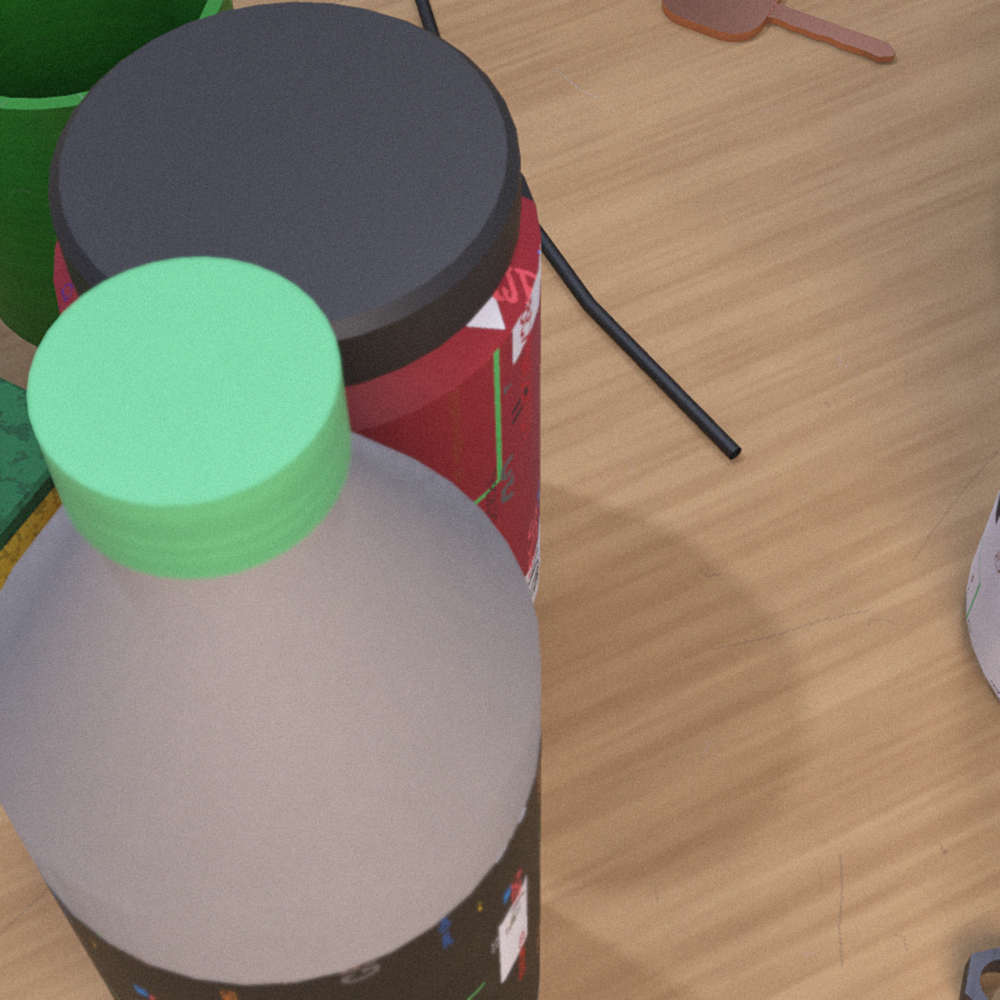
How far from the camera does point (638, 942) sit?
1.097 ft

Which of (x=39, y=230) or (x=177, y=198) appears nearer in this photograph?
(x=177, y=198)

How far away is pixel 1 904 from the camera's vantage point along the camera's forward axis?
13.40 inches

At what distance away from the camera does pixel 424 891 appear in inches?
8.34

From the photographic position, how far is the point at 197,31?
29.1 cm

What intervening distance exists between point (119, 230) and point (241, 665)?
0.333ft

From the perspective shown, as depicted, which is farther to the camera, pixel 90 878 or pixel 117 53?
pixel 117 53

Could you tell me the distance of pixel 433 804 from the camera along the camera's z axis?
205 mm

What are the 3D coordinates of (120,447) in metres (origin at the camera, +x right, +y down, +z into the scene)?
(-0.036, -0.005, 0.171)

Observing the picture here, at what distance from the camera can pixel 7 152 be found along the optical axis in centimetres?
35.7

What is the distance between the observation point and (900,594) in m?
0.374

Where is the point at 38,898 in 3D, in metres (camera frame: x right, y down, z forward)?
(-0.086, 0.074, 0.341)

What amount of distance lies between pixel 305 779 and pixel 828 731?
183 millimetres

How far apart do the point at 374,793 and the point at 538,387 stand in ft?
0.416

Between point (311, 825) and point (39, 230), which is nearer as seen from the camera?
point (311, 825)

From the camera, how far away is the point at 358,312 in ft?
0.847

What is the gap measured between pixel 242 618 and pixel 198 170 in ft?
0.357
